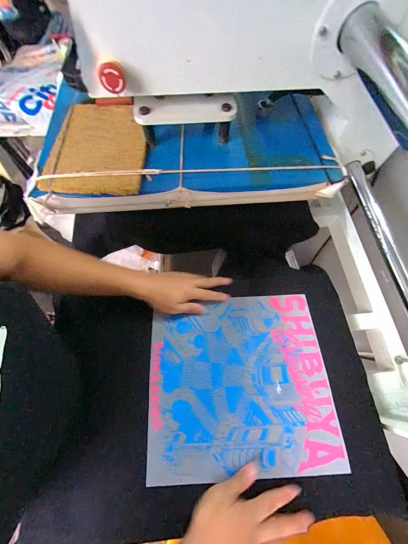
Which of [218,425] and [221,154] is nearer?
[218,425]

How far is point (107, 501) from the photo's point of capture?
13.04 inches

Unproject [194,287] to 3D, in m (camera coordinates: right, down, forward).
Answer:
(-0.019, 0.031, 0.429)

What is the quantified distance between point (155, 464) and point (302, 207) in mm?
589

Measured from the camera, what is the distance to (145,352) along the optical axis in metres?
0.404

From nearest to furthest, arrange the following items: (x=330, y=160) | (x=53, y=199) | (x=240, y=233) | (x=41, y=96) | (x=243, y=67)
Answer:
(x=243, y=67) < (x=53, y=199) < (x=330, y=160) < (x=240, y=233) < (x=41, y=96)

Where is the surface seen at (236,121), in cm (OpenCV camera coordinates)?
(6.2, -28.5, 41.0)

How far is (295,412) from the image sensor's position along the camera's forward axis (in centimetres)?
37.3

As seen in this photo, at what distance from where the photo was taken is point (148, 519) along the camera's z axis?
1.089 ft

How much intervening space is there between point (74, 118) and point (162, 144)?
198 mm

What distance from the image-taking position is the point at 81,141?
0.449 meters

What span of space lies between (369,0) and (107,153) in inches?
17.76

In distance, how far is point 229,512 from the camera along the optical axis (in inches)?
12.02

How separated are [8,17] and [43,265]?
2404 mm

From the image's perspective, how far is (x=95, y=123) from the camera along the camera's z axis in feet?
1.541

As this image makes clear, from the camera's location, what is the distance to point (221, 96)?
0.380 meters

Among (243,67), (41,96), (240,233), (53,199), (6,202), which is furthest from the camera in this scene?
(6,202)

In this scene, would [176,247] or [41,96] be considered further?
[41,96]

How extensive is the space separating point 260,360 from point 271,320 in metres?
0.083

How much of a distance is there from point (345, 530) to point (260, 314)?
0.768m

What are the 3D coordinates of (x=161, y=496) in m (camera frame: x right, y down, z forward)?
(-0.067, 0.353, 0.341)

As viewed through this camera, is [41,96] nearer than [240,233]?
No

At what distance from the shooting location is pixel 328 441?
0.360 m
